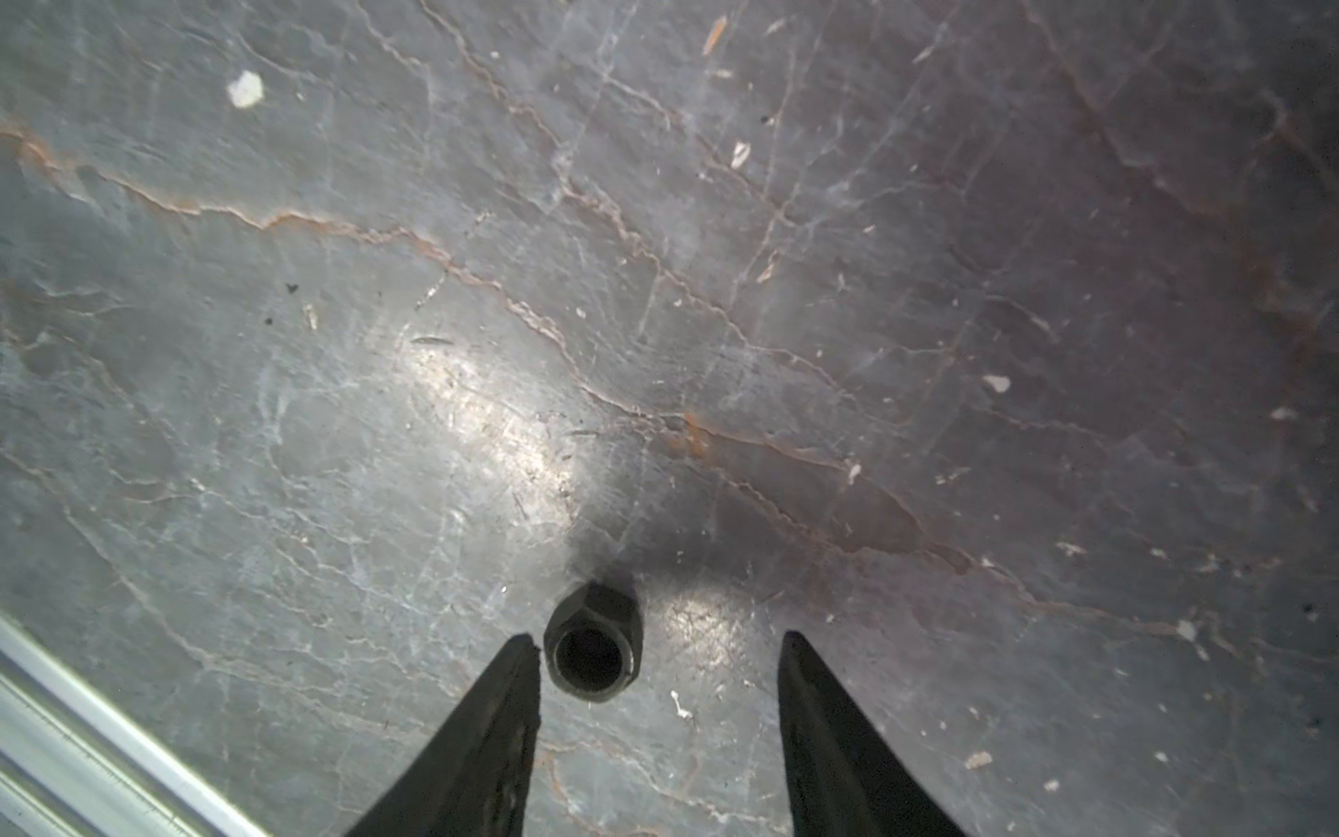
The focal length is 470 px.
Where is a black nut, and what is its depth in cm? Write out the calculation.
Position in the image: (593, 635)
Opposite edges: (549, 622), (639, 662)
Size in the image = √((639 − 549)² + (662 − 622)²) = 98 px
Physical size ≈ 2.3 cm
Distance from the camera = focal length × physical size / size in the image = 470 × 2.3 / 98 = 11.0 cm
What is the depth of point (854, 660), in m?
0.11
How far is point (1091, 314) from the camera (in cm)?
9.7
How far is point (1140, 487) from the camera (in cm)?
10.2
